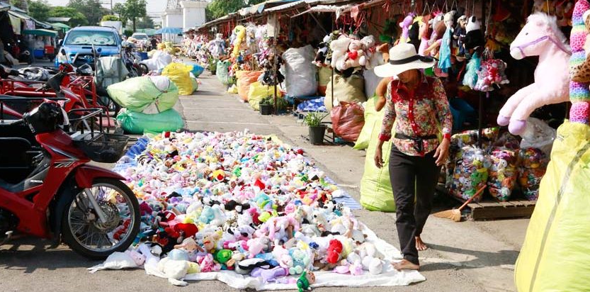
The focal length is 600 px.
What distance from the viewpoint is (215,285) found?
4.61 m

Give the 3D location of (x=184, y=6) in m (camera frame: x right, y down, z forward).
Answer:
(-13.74, -17.32, 74.87)

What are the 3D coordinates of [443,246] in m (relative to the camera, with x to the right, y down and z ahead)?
(1.40, 0.96, 5.60)

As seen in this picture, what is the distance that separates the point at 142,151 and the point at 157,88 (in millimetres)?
2125

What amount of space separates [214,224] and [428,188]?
198cm

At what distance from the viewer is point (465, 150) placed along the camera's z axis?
6560mm

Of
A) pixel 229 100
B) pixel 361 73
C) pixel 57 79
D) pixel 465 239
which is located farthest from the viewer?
pixel 229 100

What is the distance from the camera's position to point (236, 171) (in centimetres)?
774

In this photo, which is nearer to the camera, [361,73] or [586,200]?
[586,200]

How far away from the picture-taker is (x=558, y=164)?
373cm

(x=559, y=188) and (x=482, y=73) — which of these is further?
(x=482, y=73)

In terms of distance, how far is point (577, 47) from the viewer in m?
4.22

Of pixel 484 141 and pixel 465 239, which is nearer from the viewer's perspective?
pixel 465 239

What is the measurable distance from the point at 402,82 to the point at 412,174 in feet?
2.57

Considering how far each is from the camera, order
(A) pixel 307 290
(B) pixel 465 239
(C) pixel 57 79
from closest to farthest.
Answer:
(A) pixel 307 290
(B) pixel 465 239
(C) pixel 57 79

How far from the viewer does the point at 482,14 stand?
661cm

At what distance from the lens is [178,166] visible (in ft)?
26.0

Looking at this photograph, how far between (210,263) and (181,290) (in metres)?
0.45

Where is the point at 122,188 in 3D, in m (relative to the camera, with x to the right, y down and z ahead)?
(-1.46, 0.36, 5.07)

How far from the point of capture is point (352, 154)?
10207mm

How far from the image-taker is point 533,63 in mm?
7433

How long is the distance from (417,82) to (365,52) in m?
5.07

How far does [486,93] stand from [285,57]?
347 inches
